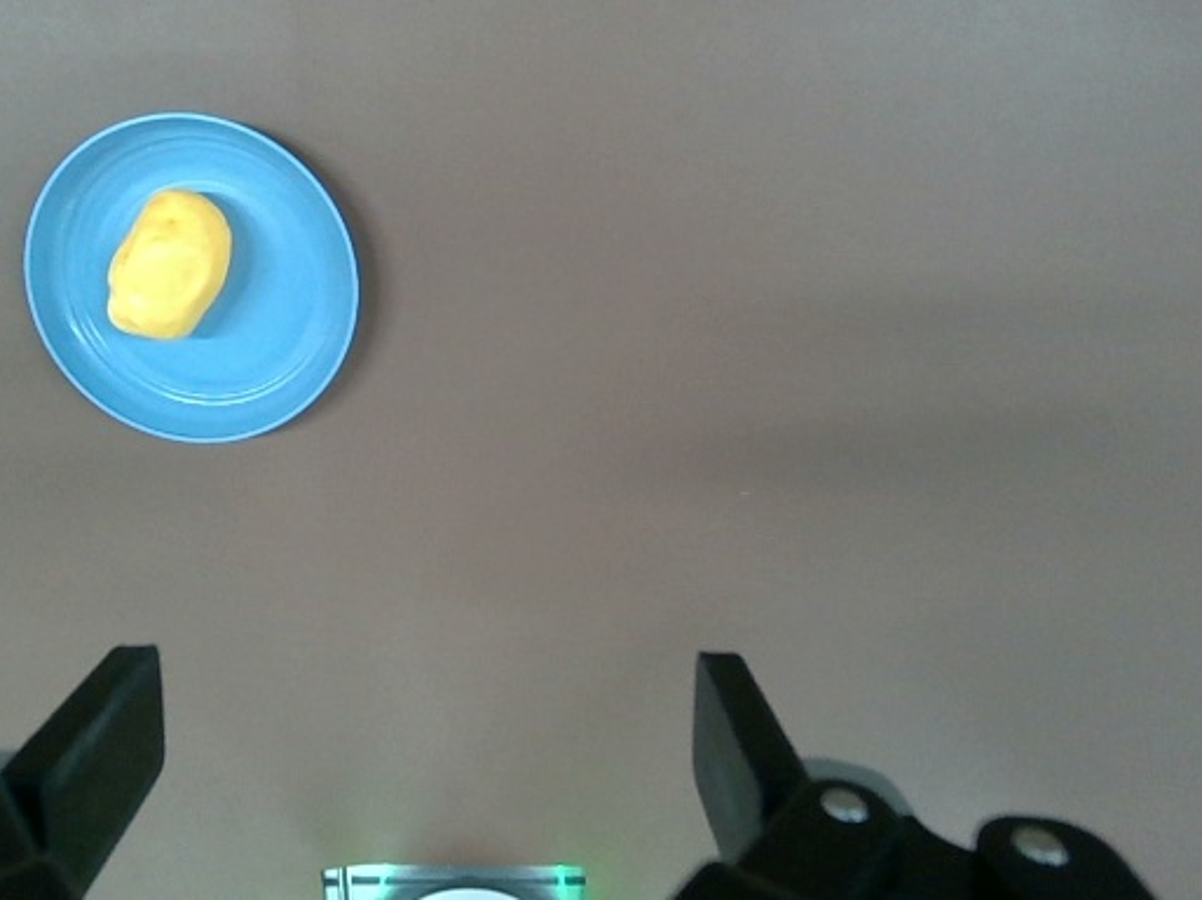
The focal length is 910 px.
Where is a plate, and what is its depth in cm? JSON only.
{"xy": [270, 343], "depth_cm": 55.7}
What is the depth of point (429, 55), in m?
0.520
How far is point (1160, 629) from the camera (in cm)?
59.8
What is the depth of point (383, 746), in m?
0.638
